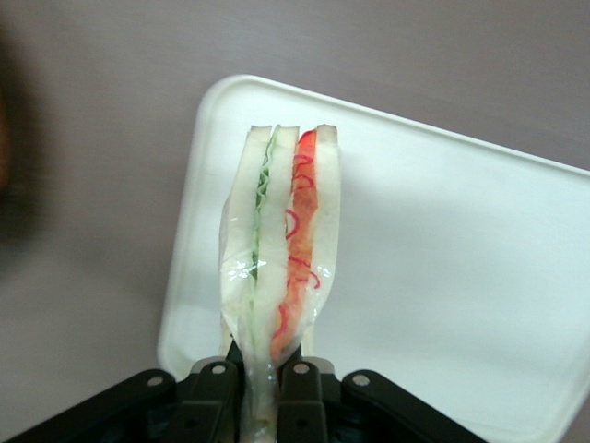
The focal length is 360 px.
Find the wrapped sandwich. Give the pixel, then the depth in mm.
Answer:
(282, 249), 137 mm

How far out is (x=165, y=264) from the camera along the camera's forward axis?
0.984ft

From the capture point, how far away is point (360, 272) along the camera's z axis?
29.9 centimetres

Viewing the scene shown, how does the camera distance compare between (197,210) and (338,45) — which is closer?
(338,45)

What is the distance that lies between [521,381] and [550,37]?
0.944 ft

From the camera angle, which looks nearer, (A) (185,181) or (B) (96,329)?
(A) (185,181)

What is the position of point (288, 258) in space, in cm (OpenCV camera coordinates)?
(-0.4, 1.2, 13.5)

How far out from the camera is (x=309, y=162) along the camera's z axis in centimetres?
16.3

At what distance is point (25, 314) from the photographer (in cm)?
31.4

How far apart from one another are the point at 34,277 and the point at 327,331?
0.841 feet

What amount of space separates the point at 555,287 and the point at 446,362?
0.112 m

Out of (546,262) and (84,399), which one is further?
(84,399)

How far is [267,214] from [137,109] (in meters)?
0.180

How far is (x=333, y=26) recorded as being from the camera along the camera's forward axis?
0.812 feet

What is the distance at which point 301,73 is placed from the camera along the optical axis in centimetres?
25.7

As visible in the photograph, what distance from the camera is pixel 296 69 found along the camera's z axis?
0.256m

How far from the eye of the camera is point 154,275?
0.303 m

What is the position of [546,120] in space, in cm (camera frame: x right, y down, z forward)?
(18.4, -7.9, 26.3)

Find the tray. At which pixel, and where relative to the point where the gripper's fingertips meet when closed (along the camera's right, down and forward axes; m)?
(443, 277), offset (0.135, -0.010, 0.136)
